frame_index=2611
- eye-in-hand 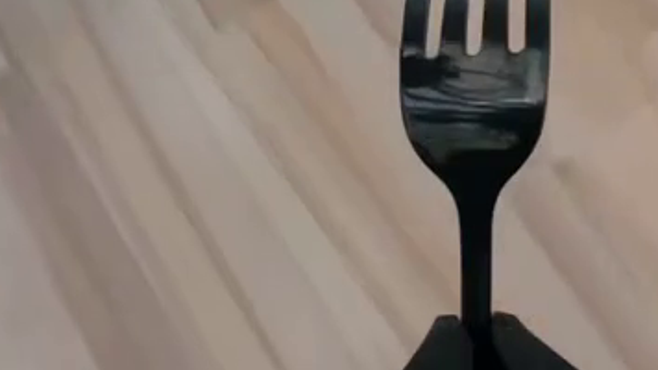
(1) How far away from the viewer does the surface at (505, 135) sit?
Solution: Its depth is about 10 cm.
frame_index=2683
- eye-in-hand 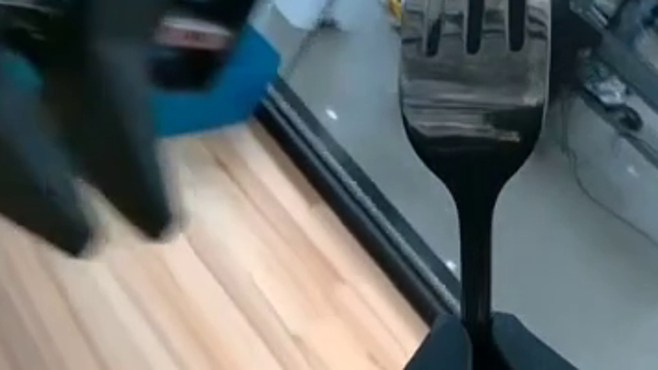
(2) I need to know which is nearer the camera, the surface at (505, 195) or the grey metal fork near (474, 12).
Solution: The grey metal fork near (474, 12), it seems.
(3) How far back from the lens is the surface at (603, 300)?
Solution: The depth is 203 cm.
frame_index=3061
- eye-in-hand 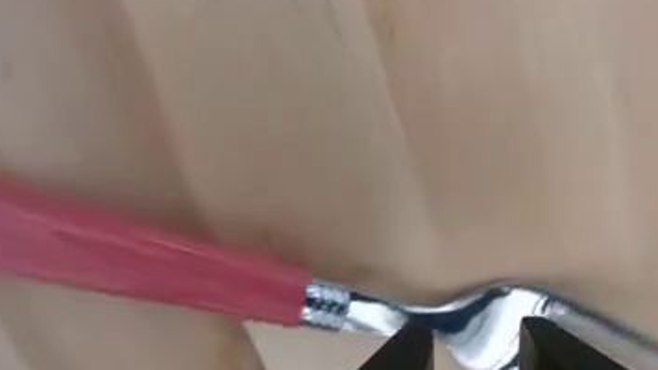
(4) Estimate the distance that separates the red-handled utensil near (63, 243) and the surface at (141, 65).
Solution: They're about 4 cm apart.
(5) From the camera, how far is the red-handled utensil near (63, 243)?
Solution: Maybe 12 cm.
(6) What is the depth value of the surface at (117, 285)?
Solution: Its depth is about 12 cm.
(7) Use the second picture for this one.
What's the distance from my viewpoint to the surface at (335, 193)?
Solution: Depth: 53 cm.
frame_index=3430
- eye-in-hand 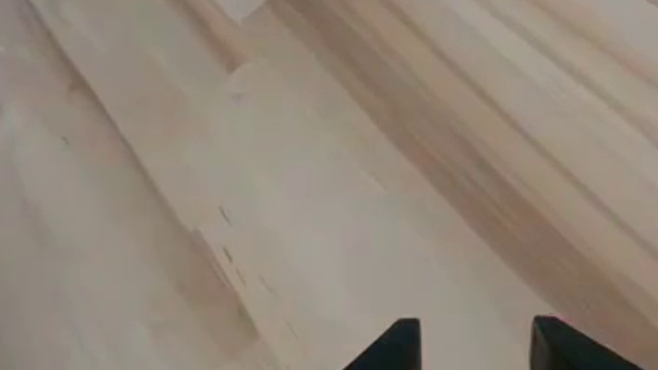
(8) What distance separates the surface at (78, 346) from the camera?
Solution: Maybe 33 cm.
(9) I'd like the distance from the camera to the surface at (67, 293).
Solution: Depth: 35 cm.
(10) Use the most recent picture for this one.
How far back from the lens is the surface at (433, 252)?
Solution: The surface at (433, 252) sits about 28 cm away.
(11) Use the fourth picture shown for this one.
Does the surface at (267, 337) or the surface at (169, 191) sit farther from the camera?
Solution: It would be the surface at (169, 191).
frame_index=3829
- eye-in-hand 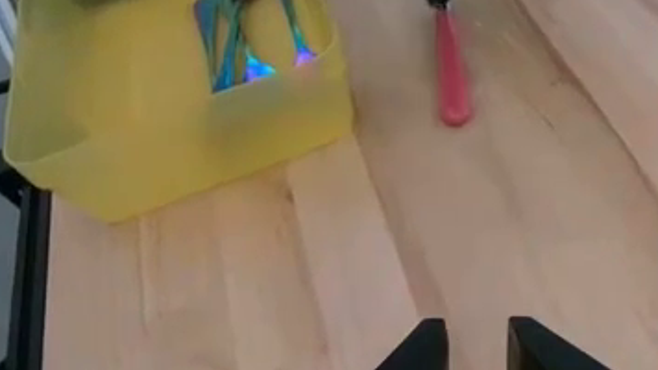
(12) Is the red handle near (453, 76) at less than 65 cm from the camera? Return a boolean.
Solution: true
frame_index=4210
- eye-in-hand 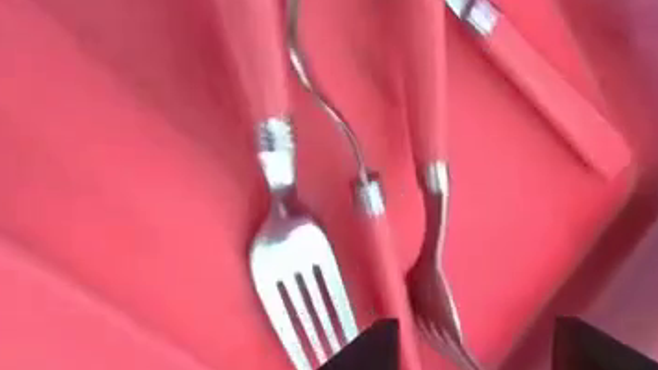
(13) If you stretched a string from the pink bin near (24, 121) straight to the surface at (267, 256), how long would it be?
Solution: I get 7 cm.
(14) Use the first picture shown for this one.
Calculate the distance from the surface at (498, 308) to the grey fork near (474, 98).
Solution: ~11 cm
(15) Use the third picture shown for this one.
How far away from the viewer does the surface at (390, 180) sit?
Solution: 13 cm, roughly.
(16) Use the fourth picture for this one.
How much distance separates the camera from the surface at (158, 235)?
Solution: Roughly 34 cm from the viewpoint.
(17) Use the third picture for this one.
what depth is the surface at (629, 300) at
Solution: 13 cm or so.
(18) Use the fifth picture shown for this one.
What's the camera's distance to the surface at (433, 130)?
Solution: Maybe 36 cm.
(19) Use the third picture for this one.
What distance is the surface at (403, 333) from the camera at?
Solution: Estimated at 10 cm.
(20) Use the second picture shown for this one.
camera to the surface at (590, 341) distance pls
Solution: About 184 cm from the camera.
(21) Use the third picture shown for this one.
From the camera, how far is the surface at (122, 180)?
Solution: Its depth is about 12 cm.
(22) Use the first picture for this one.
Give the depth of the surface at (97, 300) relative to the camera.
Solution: I'd say 21 cm.
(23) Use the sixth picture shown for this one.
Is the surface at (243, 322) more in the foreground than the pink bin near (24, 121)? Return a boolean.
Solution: false
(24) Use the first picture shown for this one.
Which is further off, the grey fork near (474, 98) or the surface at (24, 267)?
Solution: Probably the surface at (24, 267).
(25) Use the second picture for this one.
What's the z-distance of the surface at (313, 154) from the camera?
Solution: Somewhere near 55 cm.
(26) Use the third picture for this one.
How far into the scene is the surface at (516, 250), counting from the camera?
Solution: That's 13 cm.
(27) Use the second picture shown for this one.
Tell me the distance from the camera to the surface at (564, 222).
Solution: Depth: 230 cm.
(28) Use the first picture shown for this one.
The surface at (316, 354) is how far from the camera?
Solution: 19 cm from the camera.
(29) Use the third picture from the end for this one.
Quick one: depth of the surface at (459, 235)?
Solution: 28 cm from the camera.
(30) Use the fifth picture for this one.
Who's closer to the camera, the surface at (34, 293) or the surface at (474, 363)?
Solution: The surface at (474, 363) is nearer the lens.
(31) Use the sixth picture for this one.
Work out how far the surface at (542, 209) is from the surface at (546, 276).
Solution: roughly 3 cm
